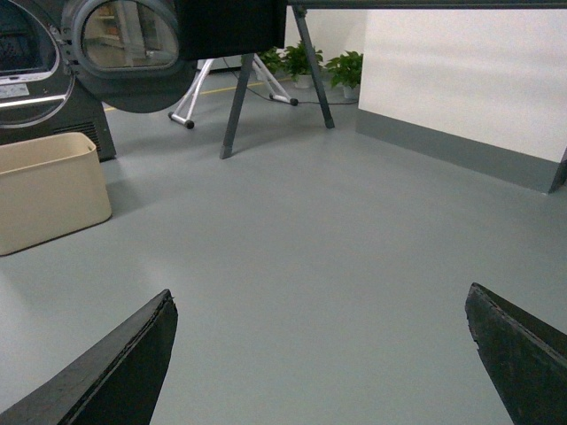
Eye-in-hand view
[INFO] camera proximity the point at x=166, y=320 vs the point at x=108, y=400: The point at x=108, y=400.
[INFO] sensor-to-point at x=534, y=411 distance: 7.6 cm.
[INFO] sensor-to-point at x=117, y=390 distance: 7.1 cm.
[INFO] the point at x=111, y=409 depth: 7.0 cm.
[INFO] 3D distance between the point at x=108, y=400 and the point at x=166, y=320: 2.6 cm.
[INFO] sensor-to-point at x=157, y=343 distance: 8.7 cm.
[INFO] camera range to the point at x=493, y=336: 8.7 cm.
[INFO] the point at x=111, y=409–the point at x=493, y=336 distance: 8.9 cm.
